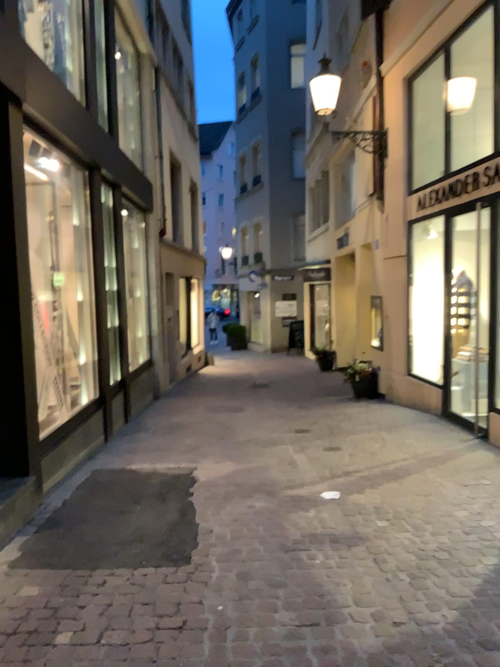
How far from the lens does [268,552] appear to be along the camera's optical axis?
10.6 feet

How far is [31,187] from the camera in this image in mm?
4062

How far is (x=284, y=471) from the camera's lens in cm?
482

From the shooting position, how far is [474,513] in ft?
12.5

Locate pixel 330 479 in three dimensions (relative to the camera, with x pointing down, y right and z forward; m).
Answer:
(1.26, 0.67, 4.61)

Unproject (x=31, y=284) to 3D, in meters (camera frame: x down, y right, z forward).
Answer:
(-0.30, -1.54, 3.96)

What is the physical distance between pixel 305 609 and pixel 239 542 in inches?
32.5

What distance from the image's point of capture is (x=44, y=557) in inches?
126

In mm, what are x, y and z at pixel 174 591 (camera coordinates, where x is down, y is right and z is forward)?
(1317, -370, 2785)

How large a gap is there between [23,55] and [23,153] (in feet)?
2.04

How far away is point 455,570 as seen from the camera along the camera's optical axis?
2971 millimetres

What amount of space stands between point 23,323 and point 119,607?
6.74ft

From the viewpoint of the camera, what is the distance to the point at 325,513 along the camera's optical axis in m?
3.85

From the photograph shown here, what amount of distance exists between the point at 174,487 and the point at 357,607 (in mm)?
2108

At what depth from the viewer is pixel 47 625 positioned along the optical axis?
2.47 metres

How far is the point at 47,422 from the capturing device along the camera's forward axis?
4.48m
